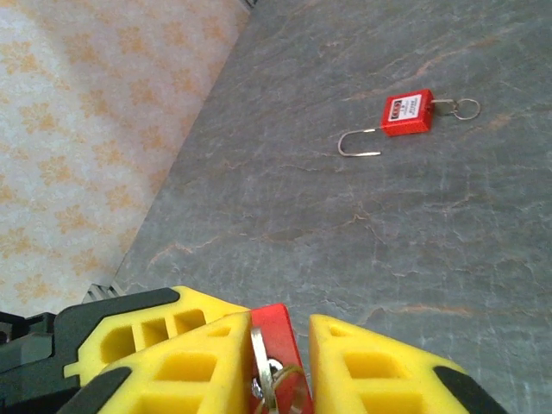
> the small padlock @ (407, 113) or the metal key @ (260, 366) nearer to camera
Format: JSON
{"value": "metal key"}
> What's the camera depth reading for pixel (327, 340) (centimetres)? Format: JSON
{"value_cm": 7.5}
> Pixel (37, 309) and pixel (252, 264): which of them is farther from the lens? Format: JSON
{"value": "pixel (37, 309)"}
> what depth is pixel (504, 385) at
Give it in centimetres. Format: JSON
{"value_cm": 22.3}
